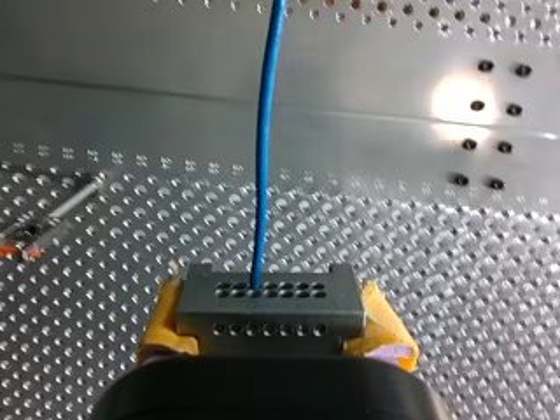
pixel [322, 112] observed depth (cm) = 42.9
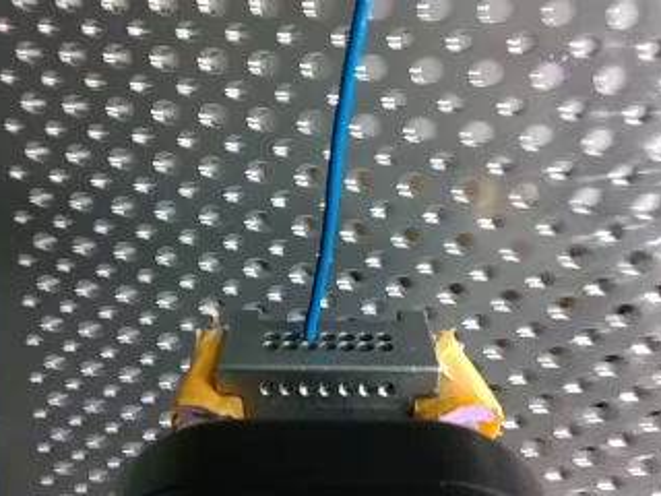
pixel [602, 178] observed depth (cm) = 21.6
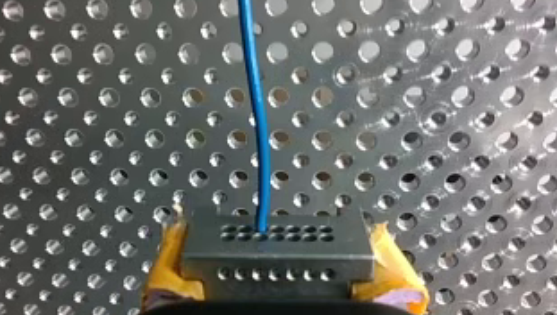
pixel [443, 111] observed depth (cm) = 24.0
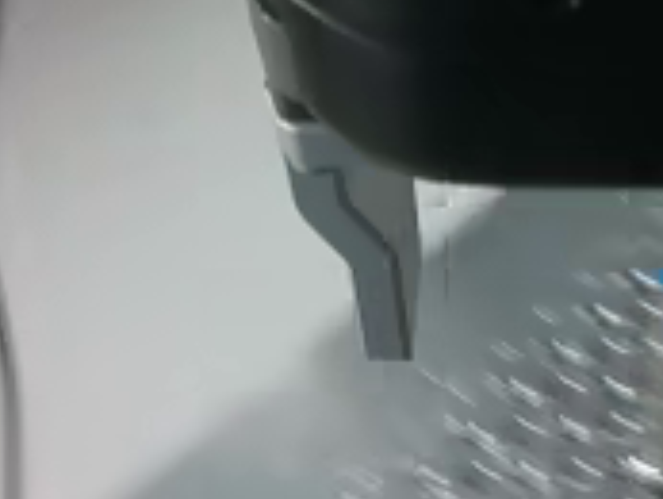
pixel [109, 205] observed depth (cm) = 42.7
